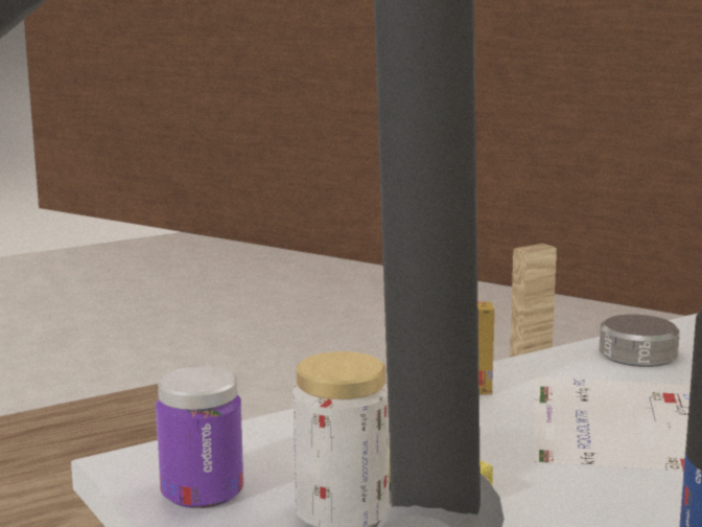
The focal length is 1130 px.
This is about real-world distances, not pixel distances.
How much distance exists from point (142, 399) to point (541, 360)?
1.436 m

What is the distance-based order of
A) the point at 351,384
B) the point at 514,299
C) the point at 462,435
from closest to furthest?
the point at 462,435, the point at 351,384, the point at 514,299

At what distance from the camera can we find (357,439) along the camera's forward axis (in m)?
0.843

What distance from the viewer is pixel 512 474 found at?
0.964 metres

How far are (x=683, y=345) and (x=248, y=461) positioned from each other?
1.820 feet

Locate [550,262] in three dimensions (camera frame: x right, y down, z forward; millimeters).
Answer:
(423, -1, 2406)

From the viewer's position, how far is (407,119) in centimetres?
55.5

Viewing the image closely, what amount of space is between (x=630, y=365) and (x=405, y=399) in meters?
0.681

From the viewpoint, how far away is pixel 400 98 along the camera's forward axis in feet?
1.818

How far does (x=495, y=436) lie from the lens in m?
1.040

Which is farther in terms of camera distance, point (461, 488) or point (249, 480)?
point (249, 480)

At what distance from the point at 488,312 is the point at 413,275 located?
1.815 feet

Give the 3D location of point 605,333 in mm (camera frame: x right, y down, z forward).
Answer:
(277, 76, 1231)

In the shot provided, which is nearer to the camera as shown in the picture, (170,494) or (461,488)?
(461,488)

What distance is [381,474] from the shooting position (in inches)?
34.09

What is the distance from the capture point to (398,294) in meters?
0.582

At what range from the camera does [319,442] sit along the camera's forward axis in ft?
2.774
